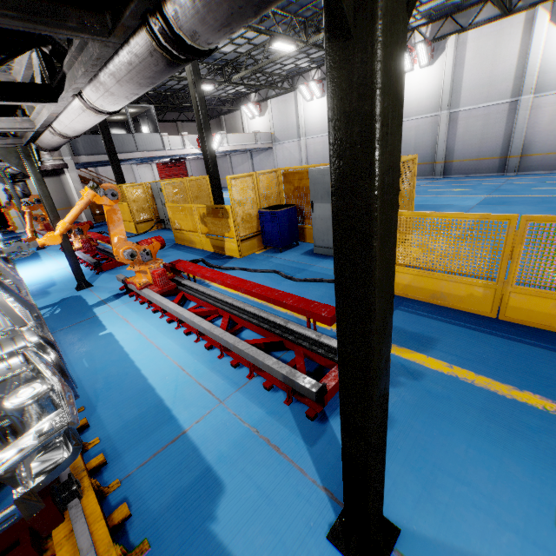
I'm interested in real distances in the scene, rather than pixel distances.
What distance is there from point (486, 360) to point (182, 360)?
3.92 meters

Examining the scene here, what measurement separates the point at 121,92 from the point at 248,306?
10.00 ft

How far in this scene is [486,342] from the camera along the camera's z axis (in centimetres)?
360

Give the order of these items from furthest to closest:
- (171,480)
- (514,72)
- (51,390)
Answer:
(514,72)
(171,480)
(51,390)

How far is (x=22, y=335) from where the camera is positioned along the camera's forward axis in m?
2.49

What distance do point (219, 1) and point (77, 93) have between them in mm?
2569

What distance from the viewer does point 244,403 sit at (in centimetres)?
315

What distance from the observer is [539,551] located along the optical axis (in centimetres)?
177

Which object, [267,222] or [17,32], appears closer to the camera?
[17,32]

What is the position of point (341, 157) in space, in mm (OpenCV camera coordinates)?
(221, -417, 964)

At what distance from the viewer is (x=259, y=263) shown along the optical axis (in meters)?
7.45

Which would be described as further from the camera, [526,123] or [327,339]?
[526,123]

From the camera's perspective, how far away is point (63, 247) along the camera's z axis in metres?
6.79

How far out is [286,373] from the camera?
9.71 ft

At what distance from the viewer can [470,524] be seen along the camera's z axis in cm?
194

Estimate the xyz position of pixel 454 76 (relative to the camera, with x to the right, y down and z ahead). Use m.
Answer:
(10.91, -12.47, 17.16)

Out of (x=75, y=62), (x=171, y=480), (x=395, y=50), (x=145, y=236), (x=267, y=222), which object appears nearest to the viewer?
(x=395, y=50)

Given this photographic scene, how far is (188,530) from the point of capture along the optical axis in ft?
6.88

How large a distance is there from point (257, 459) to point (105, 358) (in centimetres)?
304

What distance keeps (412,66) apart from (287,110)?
11388mm

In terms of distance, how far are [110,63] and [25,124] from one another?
3578 mm

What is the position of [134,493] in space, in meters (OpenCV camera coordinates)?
(-1.23, 1.85, 2.39)

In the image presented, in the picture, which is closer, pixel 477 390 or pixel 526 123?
pixel 477 390
